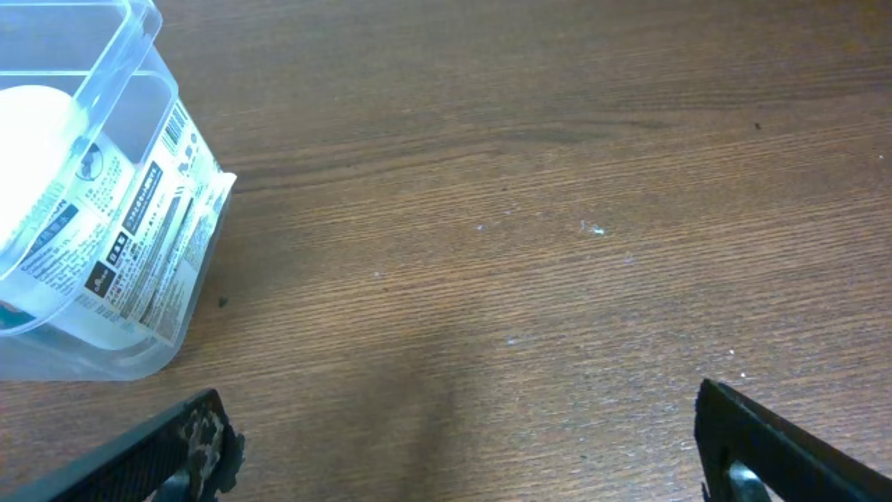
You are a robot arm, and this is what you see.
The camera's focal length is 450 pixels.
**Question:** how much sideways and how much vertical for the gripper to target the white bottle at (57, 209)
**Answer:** left by 4.6 inches; up by 1.0 inches

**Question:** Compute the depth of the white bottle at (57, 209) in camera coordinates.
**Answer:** 5.4 inches

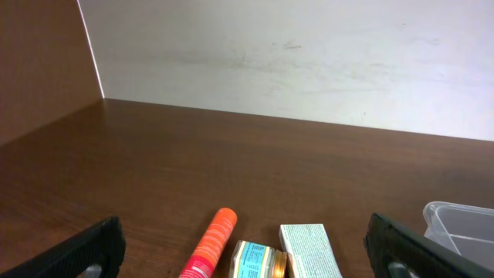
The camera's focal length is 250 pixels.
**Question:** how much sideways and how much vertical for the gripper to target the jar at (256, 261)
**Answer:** right by 0.3 inches; down by 5.4 inches

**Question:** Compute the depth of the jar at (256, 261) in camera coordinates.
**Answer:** 9.4 inches

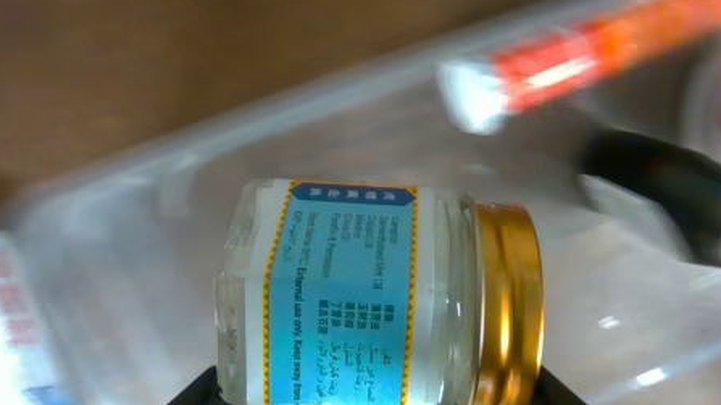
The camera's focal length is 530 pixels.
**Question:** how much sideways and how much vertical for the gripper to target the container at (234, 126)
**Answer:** left by 2.6 inches; up by 0.1 inches

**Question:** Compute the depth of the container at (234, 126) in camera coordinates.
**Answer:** 9.1 inches

